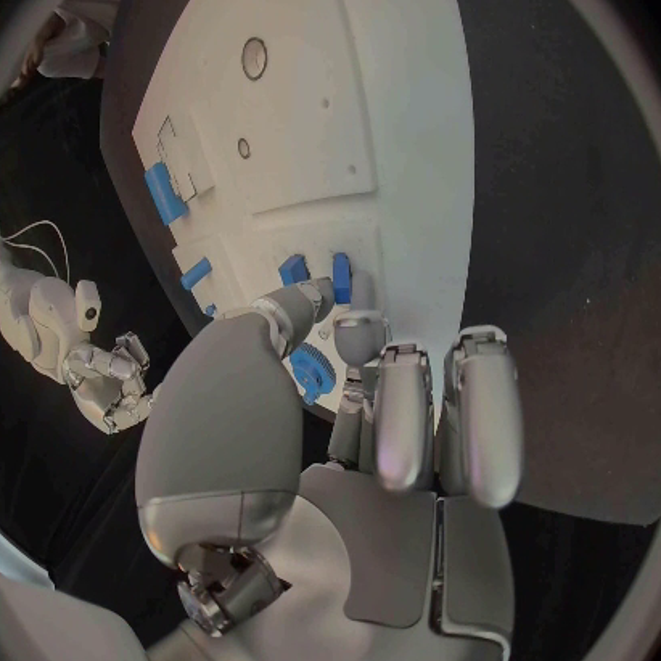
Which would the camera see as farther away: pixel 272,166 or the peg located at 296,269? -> the peg located at 296,269
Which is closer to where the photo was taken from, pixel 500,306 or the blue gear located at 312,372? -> pixel 500,306
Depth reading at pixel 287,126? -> about 10.5 cm
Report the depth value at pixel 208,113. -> about 12.7 cm
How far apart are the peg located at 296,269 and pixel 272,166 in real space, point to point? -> about 5.9 cm
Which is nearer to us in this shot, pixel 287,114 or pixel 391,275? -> pixel 287,114
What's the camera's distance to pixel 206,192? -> about 18.0 cm
